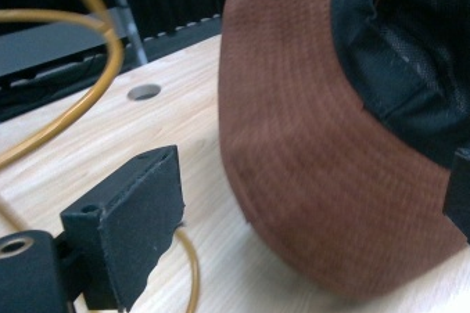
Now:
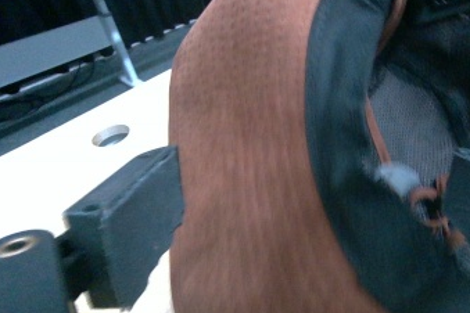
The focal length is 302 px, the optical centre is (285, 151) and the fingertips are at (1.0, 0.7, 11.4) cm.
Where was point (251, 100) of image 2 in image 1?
[290, 12]
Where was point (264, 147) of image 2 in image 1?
[298, 43]
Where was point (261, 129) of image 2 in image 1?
[296, 30]
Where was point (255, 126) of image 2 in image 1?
[292, 30]
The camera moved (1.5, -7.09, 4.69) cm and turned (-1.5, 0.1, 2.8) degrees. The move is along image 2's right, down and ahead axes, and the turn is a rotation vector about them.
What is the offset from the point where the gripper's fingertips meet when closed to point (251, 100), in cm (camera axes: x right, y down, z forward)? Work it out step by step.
Same point in image 1: (290, 12)
Lens distortion: small
With the camera's turn undone = (290, 12) rotated by (1.5, -0.1, -2.8) degrees = (282, 2)
Shift in y = 2 - 100 = -98 px
Pixels from centre = 2 - 151 = -149 px
Depth = (focal length * move down - pixels from centre * move ahead) / shift = (302 * (-7.09) - (-149) * 4.69) / (-98) = (-2141.18 - (-698.81)) / (-98) = -1442.37 / (-98) = 14.7 cm
Right of the camera = (x - centre x) * depth / focal length = (251 - 285) * 14.7 / 302 = -1.7 cm
Down from the camera = (y - centre y) * depth / focal length = (100 - 151) * 14.7 / 302 = -2.5 cm
Offset = (right, down, depth) - fingertips = (-1.7, -2.5, 14.7) - (1.0, 0.7, 11.4) = (-2.7, -3.2, 3.3) cm
Between the fingers? no
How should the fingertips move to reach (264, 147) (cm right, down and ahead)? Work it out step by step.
Same point in image 1: (298, 43)
Lens distortion: small
With the camera's turn undone = (298, 43) rotated by (1.5, -0.1, -2.8) degrees = (292, 34)
Shift in y = 34 - 147 = -113 px
Pixels from centre = 34 - 151 = -117 px
Depth = (focal length * move down - pixels from centre * move ahead) / shift = (302 * (-7.09) - (-117) * 4.69) / (-113) = (-2141.18 - (-548.73)) / (-113) = -1592.45 / (-113) = 14.1 cm
Right of the camera = (x - centre x) * depth / focal length = (264 - 285) * 14.1 / 302 = -1.0 cm
Down from the camera = (y - centre y) * depth / focal length = (147 - 151) * 14.1 / 302 = -0.2 cm
Offset = (right, down, depth) - fingertips = (-1.0, -0.2, 14.1) - (1.0, 0.7, 11.4) = (-2.0, -0.9, 2.7) cm
Between the fingers? no
